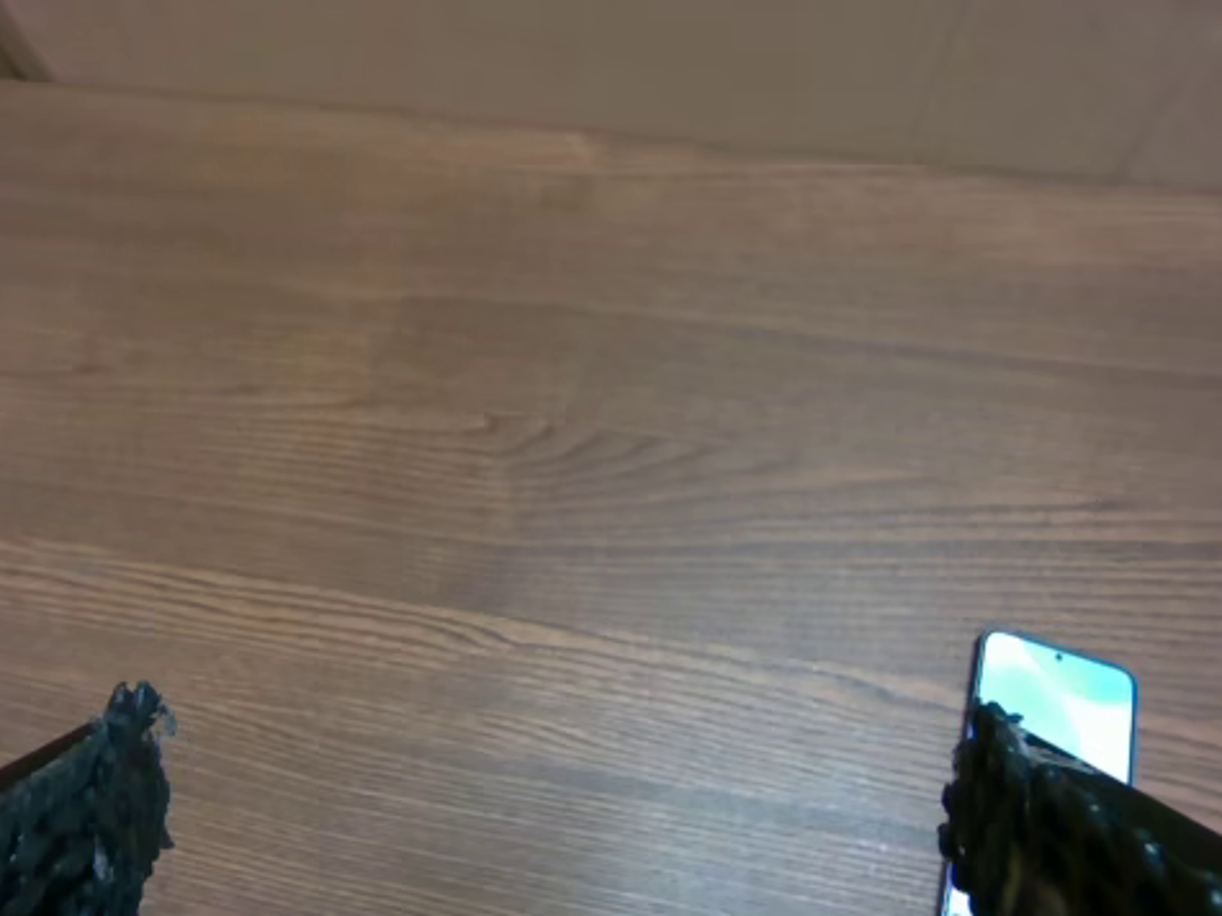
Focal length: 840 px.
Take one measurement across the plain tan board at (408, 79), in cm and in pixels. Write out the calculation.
True span ≈ 66.3 cm
Edges: (55, 79), (930, 79)
Span in the image = 930 - 55 = 875 px
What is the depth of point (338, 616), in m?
0.45
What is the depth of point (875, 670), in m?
0.43
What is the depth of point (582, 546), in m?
0.47
